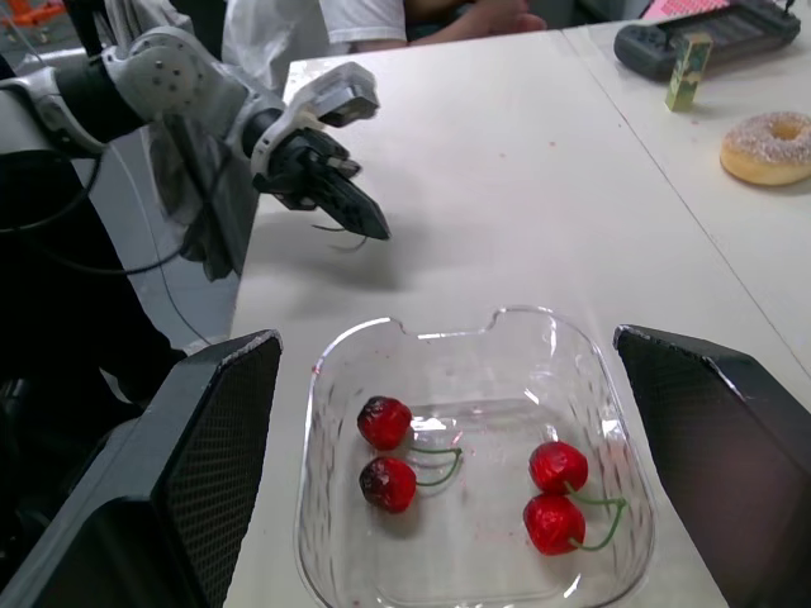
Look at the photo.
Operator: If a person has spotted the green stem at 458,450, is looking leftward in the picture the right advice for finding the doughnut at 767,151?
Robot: no
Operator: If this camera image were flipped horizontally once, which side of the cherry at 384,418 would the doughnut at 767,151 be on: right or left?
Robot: left
